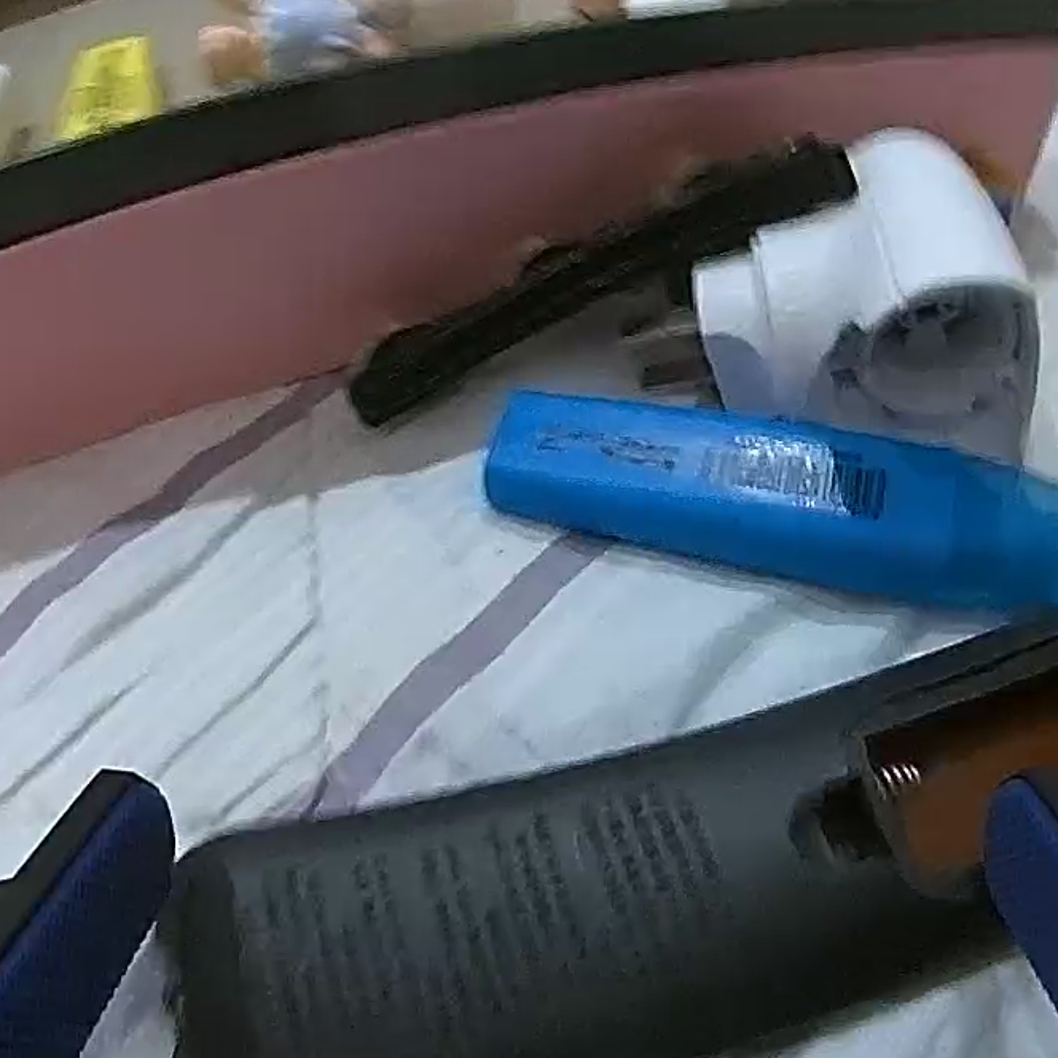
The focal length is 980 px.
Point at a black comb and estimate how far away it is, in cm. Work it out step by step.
Position in the image: (595, 284)
Edges: (347, 393), (843, 151)
Size in pixels = √((843 − 347)² + (393 − 151)²) = 552 px
Real size ≈ 9.3 cm
Depth = focal length × real size ÷ size in pixels = 980 × 9.3 ÷ 552 = 16.5 cm
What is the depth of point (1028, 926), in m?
0.093
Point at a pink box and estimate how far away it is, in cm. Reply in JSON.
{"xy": [372, 244], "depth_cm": 16.2}
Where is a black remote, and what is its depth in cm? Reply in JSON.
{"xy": [674, 881], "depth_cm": 11.1}
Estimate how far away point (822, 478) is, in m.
0.150
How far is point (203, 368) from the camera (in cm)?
16.7
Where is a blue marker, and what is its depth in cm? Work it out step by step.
Position in the image: (794, 499)
Edges: (787, 582), (815, 424)
Size in pixels = √((815 − 787)² + (582 − 424)²) = 160 px
Real size ≈ 2.6 cm
Depth = focal length × real size ÷ size in pixels = 980 × 2.6 ÷ 160 = 15.9 cm
